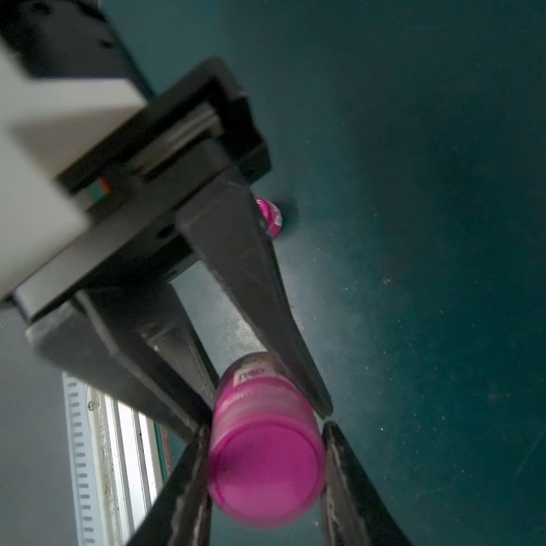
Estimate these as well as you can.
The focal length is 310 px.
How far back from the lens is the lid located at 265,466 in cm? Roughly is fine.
Roughly 8 cm.
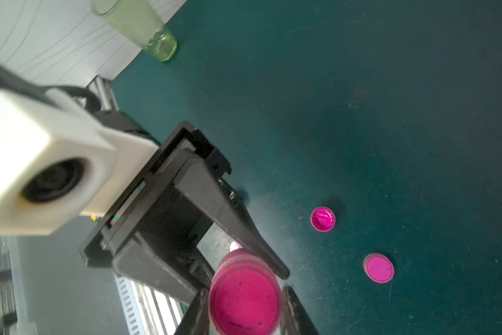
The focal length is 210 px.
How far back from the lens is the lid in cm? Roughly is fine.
Roughly 27 cm.
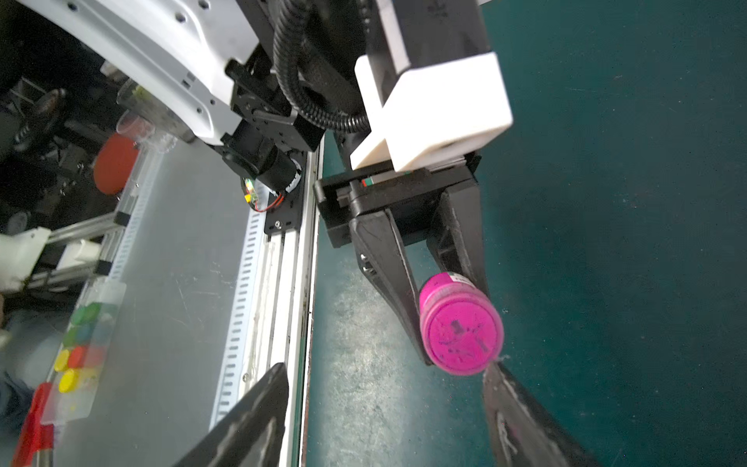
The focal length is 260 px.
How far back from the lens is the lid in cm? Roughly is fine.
Roughly 11 cm.
